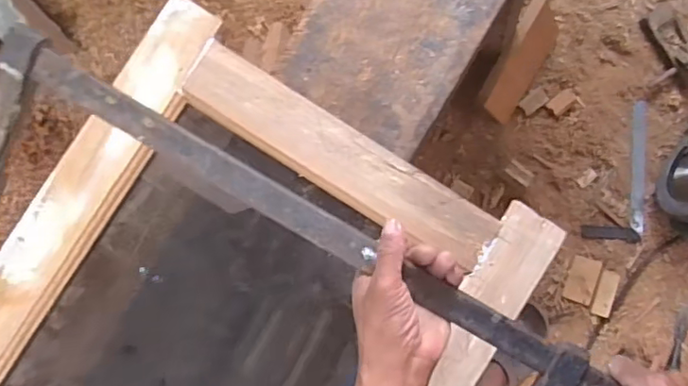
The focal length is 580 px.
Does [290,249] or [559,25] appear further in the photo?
[559,25]

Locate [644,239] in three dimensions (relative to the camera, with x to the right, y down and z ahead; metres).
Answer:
(0.642, 0.100, 1.146)

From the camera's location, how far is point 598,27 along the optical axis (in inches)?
44.61

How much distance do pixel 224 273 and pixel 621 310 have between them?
0.900 metres

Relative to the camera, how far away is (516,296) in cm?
57.1

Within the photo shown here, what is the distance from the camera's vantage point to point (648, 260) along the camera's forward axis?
45.63 inches

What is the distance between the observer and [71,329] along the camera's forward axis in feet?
2.120

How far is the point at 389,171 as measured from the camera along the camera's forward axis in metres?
0.590

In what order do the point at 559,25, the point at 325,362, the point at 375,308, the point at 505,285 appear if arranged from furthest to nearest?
the point at 559,25 > the point at 325,362 > the point at 505,285 > the point at 375,308

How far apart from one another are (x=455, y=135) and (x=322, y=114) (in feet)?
2.056

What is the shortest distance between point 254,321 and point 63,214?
0.715 ft

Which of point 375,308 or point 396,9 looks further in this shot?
point 396,9

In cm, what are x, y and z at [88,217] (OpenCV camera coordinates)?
(-25.3, 2.4, 63.7)

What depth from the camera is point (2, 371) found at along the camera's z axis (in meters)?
0.646

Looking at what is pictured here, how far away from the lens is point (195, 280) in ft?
2.099

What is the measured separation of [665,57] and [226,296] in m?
0.985

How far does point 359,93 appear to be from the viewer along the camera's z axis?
629 millimetres

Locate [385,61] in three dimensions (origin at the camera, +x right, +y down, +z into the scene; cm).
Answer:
(4.8, -14.4, 62.9)

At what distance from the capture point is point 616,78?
1.140 metres

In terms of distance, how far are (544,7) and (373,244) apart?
74.2cm

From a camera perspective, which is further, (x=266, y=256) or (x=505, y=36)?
(x=505, y=36)

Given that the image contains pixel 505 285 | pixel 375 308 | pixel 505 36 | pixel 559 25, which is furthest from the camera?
pixel 559 25

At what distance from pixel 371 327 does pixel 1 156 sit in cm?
36.4
